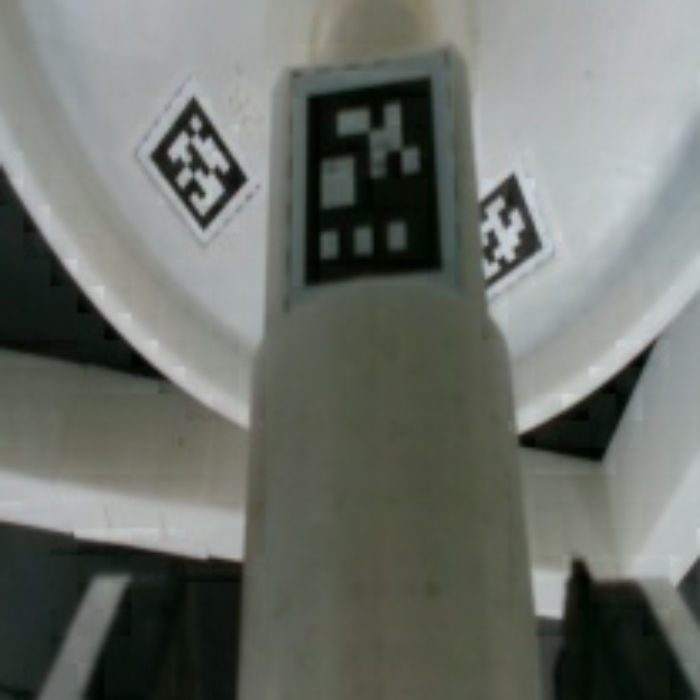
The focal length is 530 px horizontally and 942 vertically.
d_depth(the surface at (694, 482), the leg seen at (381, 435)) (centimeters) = 9.2
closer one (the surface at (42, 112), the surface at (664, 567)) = surface at (42, 112)
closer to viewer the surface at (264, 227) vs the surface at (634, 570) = surface at (264, 227)
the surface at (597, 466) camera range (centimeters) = 19.2
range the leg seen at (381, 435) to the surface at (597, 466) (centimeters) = 15.6
